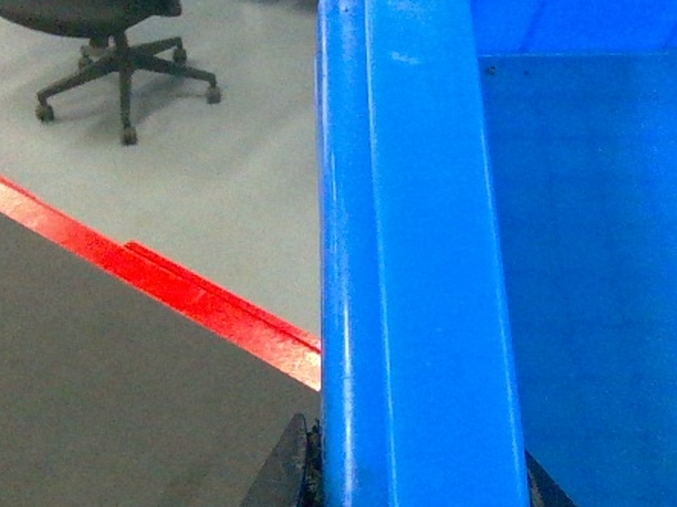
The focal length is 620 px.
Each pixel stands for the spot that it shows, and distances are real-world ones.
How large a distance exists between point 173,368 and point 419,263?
0.383 metres

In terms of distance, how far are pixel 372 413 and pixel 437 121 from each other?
38 mm

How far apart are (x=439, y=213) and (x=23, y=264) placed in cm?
51.4

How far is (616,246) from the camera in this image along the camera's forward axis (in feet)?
0.819

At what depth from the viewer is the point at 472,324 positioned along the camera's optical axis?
71 millimetres

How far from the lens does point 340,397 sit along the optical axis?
3.10 inches

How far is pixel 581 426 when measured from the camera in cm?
22.3

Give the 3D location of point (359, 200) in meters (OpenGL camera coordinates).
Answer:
(0.003, 0.007, -0.089)

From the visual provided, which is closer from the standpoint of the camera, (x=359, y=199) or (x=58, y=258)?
(x=359, y=199)

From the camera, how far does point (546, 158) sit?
27.2 cm

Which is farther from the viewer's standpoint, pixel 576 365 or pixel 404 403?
pixel 576 365

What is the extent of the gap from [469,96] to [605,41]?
232mm

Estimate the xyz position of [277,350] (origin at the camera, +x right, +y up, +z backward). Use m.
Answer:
(-0.045, -0.072, -0.449)

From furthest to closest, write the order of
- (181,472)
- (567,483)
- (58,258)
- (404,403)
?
(58,258) → (181,472) → (567,483) → (404,403)

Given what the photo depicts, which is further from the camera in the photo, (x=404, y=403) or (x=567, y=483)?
(x=567, y=483)

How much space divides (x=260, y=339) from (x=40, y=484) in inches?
6.76

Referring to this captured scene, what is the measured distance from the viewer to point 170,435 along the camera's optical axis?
0.387m

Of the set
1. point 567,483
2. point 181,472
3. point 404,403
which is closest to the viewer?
point 404,403

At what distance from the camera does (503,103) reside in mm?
288

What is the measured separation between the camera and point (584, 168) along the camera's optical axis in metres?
0.266

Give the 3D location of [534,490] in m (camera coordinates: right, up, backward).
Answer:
(0.024, -0.029, -0.073)

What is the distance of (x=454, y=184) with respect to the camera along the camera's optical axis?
77 mm

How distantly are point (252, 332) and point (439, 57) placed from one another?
39.7 cm
